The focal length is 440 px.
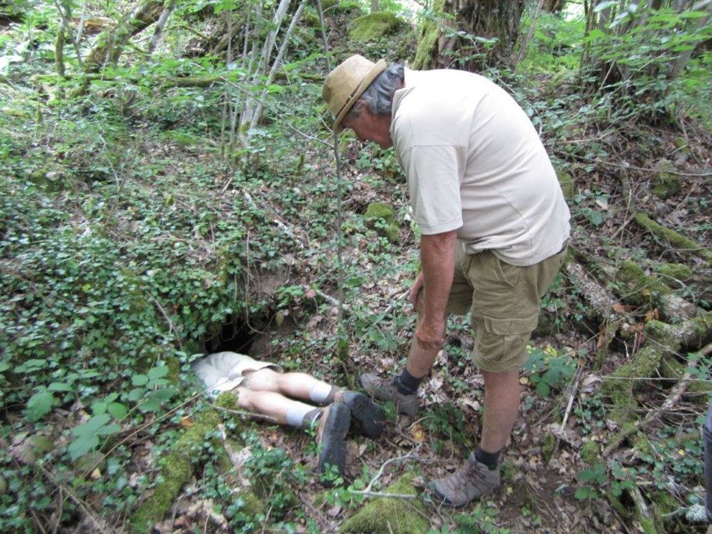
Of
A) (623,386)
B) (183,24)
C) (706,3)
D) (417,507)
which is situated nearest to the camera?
(417,507)

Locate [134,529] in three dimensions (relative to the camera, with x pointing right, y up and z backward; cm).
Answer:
(-109, -129, -216)

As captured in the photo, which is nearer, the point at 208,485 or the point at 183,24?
the point at 208,485

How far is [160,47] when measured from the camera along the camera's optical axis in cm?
766

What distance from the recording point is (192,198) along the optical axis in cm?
473

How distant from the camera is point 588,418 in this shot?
10.6 feet

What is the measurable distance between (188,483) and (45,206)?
9.62 feet

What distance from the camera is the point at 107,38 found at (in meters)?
6.28

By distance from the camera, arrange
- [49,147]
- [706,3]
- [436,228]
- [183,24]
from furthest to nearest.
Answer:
1. [183,24]
2. [49,147]
3. [706,3]
4. [436,228]

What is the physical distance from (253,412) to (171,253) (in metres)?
1.71

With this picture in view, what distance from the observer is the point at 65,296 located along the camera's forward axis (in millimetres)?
3162

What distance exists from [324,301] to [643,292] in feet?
9.27

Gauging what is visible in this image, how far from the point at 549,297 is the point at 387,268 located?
1.58 meters

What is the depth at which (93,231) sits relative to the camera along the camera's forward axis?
3.83m

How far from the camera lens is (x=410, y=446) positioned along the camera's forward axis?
3184 millimetres

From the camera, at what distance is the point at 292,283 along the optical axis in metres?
4.41

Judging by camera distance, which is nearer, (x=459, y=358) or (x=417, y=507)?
(x=417, y=507)

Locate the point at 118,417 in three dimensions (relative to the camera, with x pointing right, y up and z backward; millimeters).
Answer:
(-1207, -762, -2238)

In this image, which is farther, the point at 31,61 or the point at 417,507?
the point at 31,61

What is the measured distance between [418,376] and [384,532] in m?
1.04

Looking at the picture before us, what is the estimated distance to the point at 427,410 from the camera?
3367 mm

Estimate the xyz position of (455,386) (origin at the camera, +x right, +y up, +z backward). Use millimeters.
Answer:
(793, -951, -3512)

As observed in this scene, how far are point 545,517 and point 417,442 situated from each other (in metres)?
0.90
